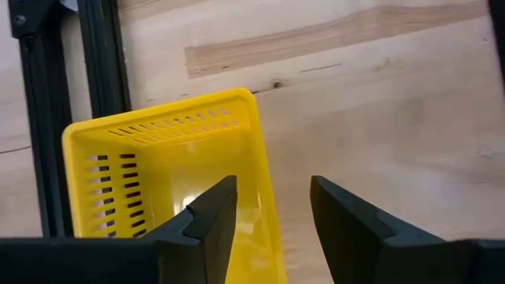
[INFO] the yellow basket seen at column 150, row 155 lateral position vs fingertips: left: 89 mm
[INFO] tool tip to the yellow basket along axis: 81 mm
